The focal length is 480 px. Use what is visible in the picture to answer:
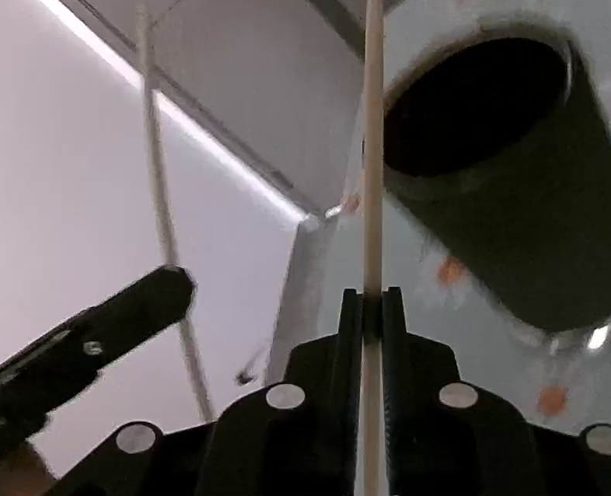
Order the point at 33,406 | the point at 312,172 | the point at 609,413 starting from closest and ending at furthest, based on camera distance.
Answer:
the point at 33,406 → the point at 609,413 → the point at 312,172

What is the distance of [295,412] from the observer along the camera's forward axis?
8.1 centimetres

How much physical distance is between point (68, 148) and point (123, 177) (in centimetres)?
21.9

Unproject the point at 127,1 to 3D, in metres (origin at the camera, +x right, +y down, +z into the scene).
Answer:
(-0.591, -0.751, 1.292)

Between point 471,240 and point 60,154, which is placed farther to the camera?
point 60,154

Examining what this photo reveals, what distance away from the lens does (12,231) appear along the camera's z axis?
118.3 centimetres

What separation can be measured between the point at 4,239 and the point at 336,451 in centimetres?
138.5

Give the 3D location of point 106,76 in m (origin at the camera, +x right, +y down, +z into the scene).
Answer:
(-0.707, -0.567, 1.485)

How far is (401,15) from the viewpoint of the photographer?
63.3 centimetres

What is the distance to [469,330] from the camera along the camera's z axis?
31.4 cm

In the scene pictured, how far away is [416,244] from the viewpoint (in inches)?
15.39

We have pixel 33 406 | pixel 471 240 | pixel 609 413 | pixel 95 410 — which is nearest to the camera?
pixel 33 406

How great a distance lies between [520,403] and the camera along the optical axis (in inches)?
10.24

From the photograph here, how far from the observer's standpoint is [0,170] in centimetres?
117.5

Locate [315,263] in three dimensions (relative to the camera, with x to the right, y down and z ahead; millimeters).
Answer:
(39, 61, 1934)

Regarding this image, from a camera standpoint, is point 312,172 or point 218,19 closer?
point 218,19

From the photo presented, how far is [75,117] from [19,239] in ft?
1.45

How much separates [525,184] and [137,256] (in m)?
1.47

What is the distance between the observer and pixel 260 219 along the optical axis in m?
1.91

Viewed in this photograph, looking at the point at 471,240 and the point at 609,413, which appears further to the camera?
the point at 609,413

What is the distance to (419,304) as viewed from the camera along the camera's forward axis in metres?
0.36

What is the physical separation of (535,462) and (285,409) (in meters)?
0.04

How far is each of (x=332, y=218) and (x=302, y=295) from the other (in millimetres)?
363
